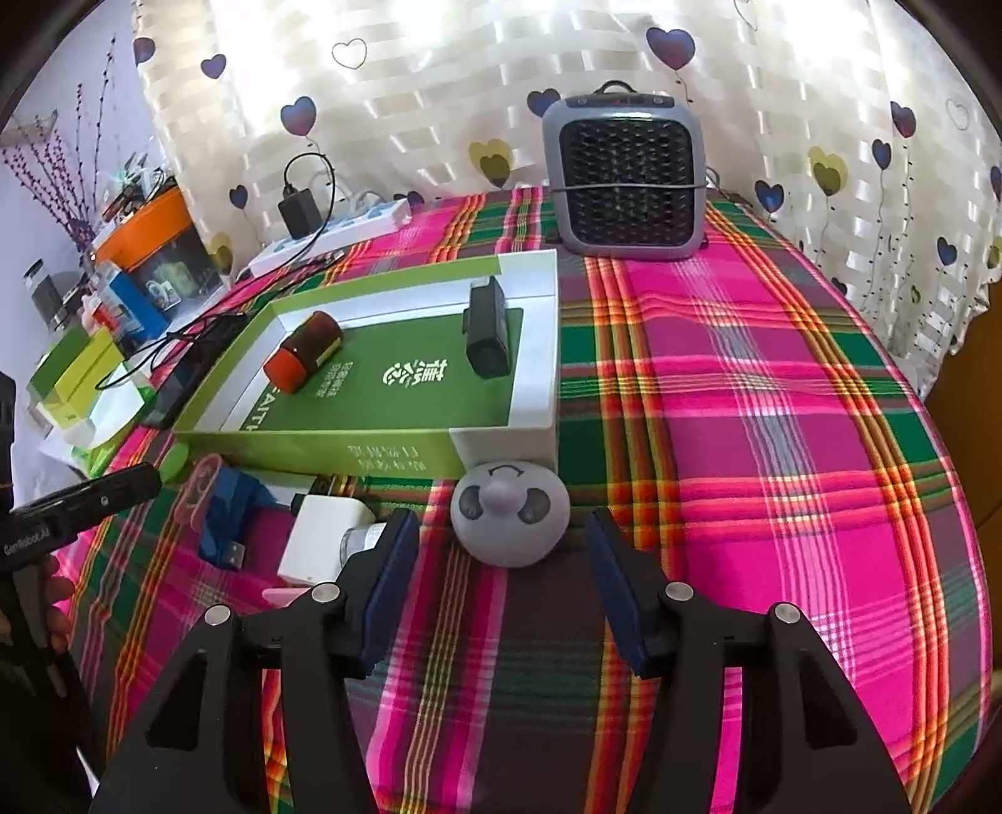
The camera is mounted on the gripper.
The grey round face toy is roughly 4.4 cm across.
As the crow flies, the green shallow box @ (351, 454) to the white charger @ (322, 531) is 3.9 cm.
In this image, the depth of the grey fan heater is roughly 21.9 cm.
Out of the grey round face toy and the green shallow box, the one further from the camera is the green shallow box.
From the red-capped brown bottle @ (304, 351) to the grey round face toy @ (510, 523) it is 17.9 cm.
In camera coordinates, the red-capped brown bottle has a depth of 22.5 cm.
